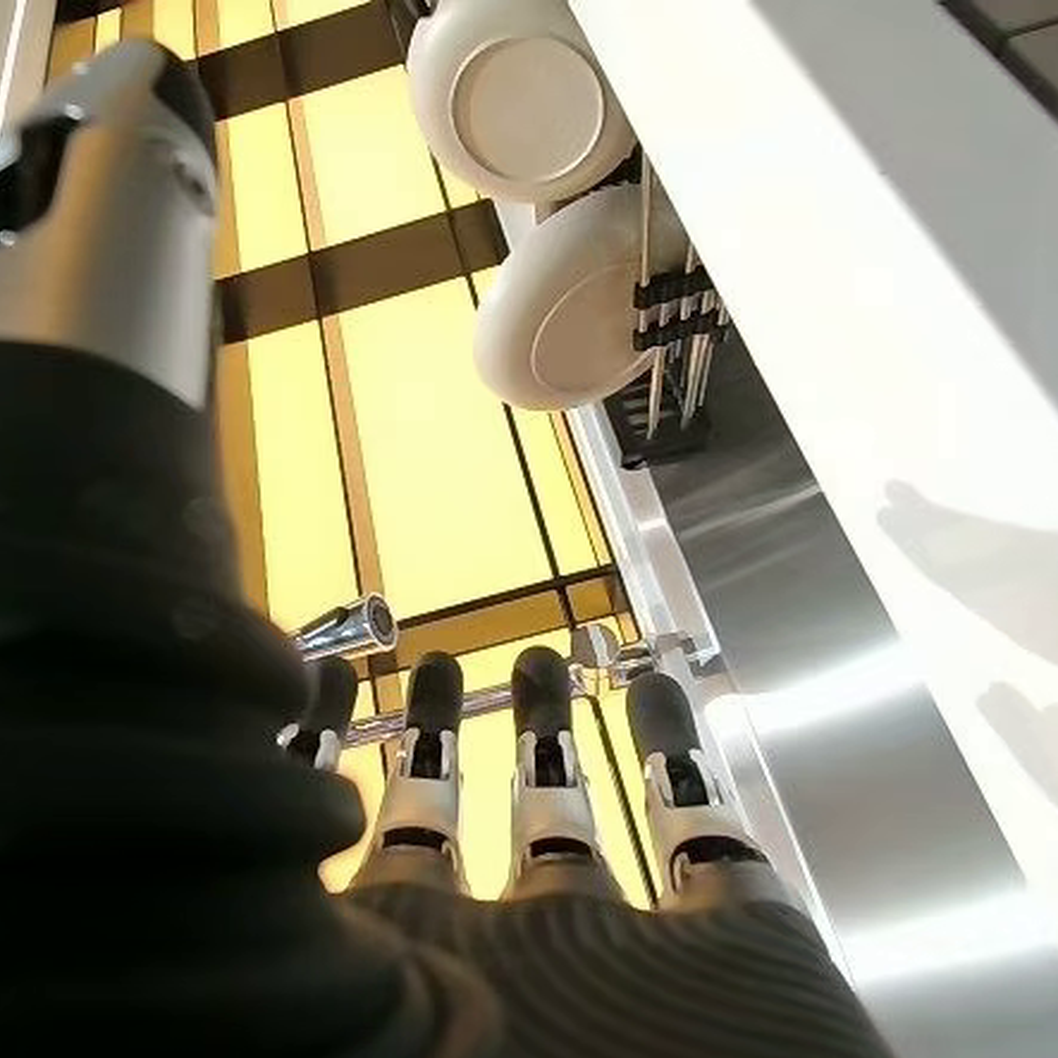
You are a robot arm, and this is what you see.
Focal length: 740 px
The white plate @ (x=555, y=311) measures 0.108 m across.
The camera sees the white plate @ (x=555, y=311) at a depth of 0.522 m.
